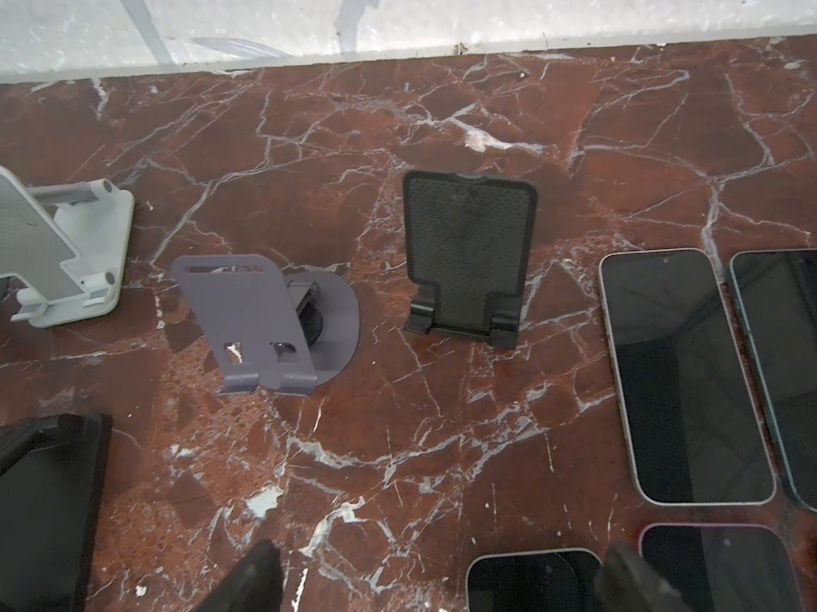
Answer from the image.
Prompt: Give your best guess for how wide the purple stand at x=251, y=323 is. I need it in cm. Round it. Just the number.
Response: 10

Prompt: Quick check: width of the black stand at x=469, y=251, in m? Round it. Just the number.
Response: 0.07

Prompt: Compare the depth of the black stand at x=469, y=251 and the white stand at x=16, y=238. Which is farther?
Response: white stand

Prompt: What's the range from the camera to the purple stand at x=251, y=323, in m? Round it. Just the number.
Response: 0.23

